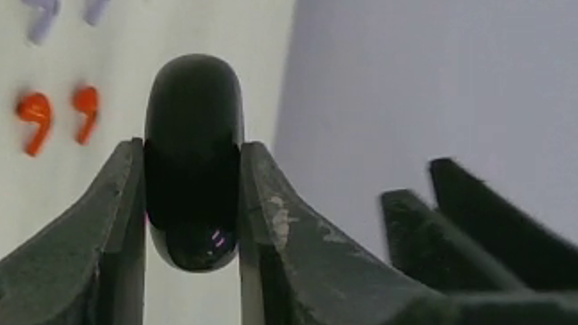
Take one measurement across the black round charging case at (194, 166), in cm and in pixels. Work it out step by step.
Real size ≈ 4.7 cm
Endpoints: (194, 54), (194, 272)
Size in pixels = 272 - 54 = 218 px
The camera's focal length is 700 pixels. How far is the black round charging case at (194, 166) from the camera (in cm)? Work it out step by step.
Depth = focal length × real size / size in pixels = 700 × 4.7 / 218 = 15.1 cm
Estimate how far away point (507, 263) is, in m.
0.331
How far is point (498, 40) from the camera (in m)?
0.796
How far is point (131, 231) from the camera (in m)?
0.108
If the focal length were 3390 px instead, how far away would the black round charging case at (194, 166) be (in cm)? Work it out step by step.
Depth = focal length × real size / size in pixels = 3390 × 4.7 / 218 = 73.1 cm
